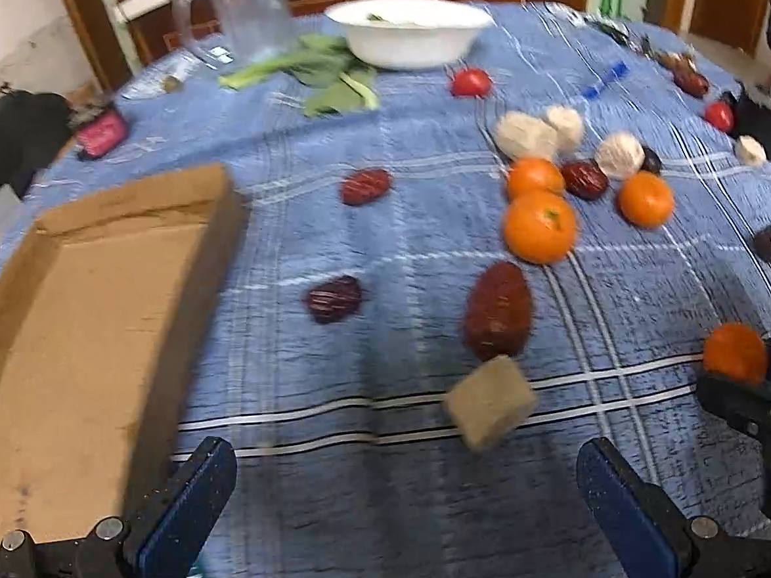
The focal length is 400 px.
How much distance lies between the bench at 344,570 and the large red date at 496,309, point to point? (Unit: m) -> Just about 0.113 m.
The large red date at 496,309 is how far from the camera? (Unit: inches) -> 6.0 in, roughly.
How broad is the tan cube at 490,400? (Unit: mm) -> It measures about 29 mm.
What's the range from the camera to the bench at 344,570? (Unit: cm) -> Roughly 12.3 cm from the viewpoint.
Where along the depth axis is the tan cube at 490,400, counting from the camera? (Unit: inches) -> It's 5.0 in away.
